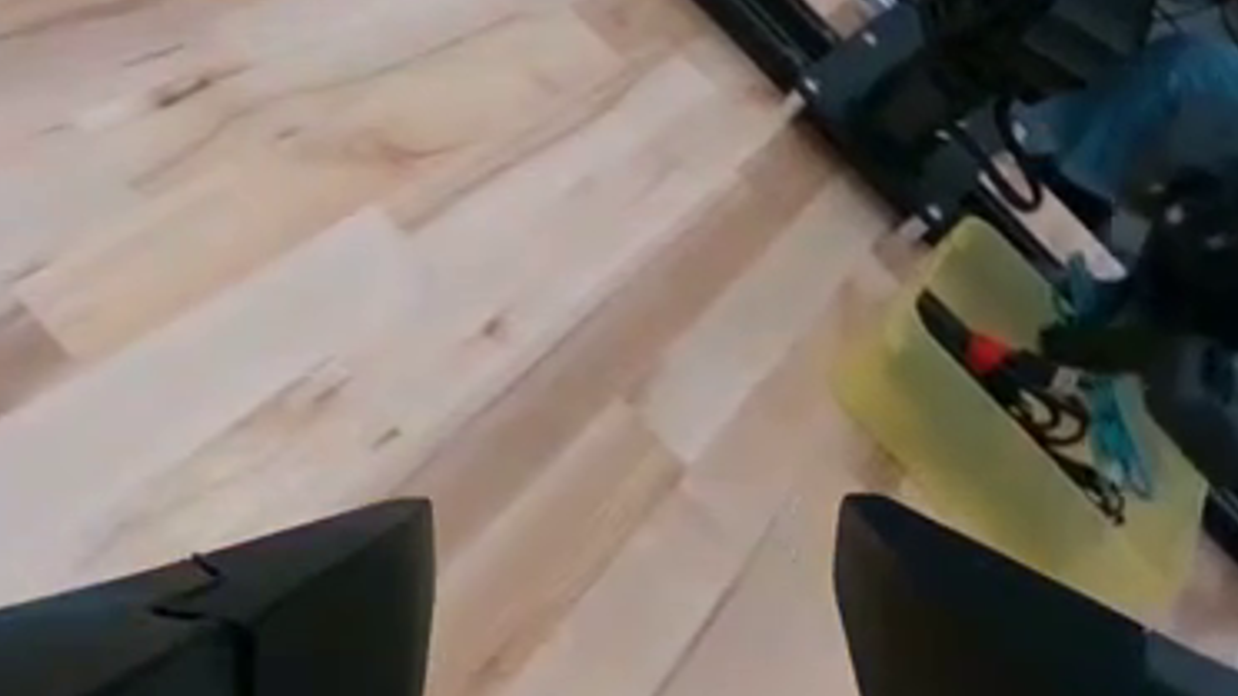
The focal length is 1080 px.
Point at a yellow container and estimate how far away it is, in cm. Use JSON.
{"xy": [996, 487], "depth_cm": 53.2}
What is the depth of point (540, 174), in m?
0.530
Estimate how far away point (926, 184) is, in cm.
67.8
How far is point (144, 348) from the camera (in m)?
0.377
